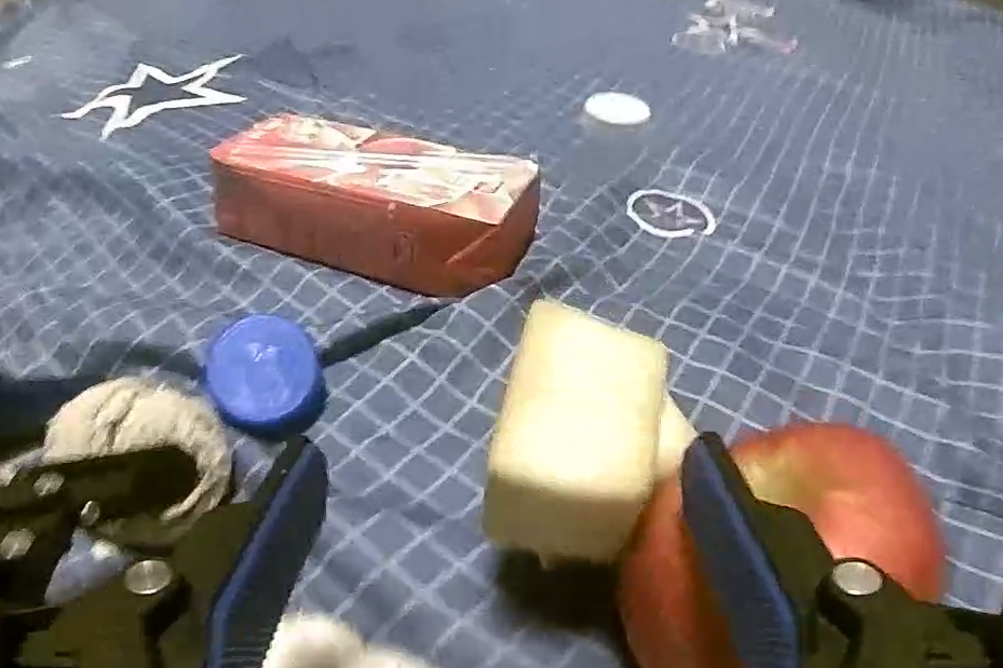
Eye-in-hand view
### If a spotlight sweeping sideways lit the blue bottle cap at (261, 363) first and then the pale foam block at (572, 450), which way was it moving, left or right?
right

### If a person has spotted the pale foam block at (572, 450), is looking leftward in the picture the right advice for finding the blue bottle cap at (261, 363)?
yes

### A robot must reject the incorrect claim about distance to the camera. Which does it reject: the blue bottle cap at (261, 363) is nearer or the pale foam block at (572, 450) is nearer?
the blue bottle cap is nearer

